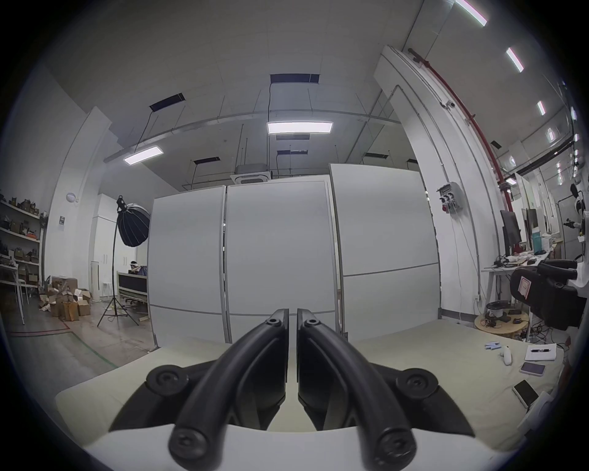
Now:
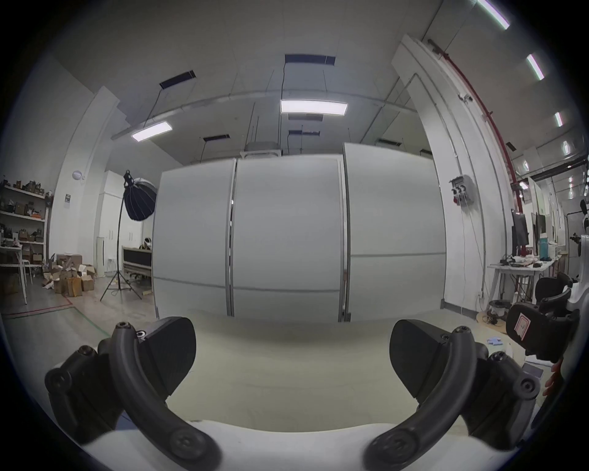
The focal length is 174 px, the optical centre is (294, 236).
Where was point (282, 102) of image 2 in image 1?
[270, 123]
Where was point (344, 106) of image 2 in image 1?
[330, 123]
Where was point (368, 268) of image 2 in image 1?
[361, 286]
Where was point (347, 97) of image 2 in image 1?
[332, 114]
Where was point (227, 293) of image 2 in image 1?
[224, 320]
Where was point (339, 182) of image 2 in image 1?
[328, 203]
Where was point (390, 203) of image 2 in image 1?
[379, 220]
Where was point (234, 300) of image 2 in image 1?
[231, 325]
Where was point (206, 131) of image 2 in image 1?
[197, 154]
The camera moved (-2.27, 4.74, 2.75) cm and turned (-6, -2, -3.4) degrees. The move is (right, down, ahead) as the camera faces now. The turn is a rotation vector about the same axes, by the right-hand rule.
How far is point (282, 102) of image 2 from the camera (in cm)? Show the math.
In image 1: (270, 123)
Lens distortion: too large to triangulate
Depth ~ 262.6 cm
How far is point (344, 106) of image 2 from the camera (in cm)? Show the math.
In image 1: (330, 123)
Lens distortion: too large to triangulate
Depth ~ 264.1 cm
